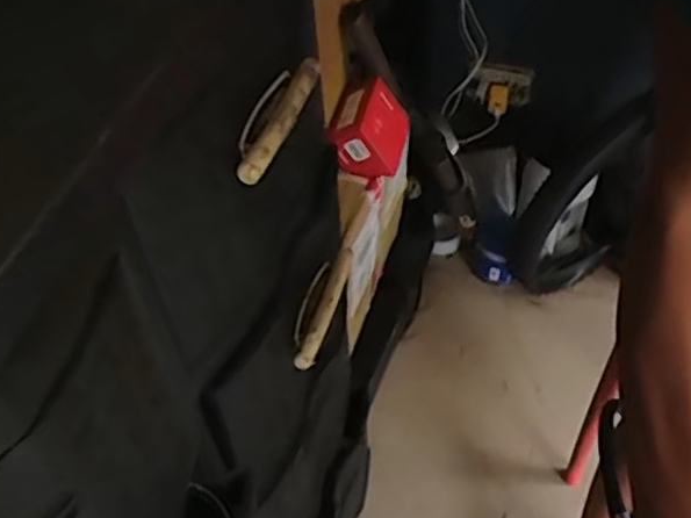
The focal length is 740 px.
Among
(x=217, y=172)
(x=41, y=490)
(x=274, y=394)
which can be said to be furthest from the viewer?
(x=274, y=394)

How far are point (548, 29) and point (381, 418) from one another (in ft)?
2.331

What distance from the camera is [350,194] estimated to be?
971 millimetres

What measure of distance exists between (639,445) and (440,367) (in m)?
0.928

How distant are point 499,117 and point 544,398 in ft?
1.665

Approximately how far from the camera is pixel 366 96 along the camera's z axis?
3.213 ft

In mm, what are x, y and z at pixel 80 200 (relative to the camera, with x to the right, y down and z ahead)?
(-107, -24, 313)

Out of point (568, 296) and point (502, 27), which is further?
point (568, 296)

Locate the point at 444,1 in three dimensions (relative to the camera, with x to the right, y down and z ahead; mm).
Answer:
(154, -396, 1155)

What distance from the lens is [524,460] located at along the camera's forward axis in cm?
116.7

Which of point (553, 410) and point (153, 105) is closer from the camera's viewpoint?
point (153, 105)

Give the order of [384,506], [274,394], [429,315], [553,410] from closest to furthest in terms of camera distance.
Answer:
[274,394]
[384,506]
[553,410]
[429,315]

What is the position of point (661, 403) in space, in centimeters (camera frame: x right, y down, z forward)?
(15.6, 7.1, 35.5)

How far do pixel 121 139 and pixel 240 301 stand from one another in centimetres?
26.3

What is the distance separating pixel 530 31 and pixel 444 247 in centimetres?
46.7

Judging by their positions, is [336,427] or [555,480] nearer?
[336,427]

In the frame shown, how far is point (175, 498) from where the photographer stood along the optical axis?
48.6 centimetres

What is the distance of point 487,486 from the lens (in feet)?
3.746

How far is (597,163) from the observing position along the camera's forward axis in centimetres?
115.1

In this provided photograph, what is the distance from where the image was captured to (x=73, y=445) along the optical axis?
1.145ft

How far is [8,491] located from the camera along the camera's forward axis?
0.311m

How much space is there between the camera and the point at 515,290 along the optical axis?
1418 millimetres

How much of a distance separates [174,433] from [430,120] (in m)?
0.855
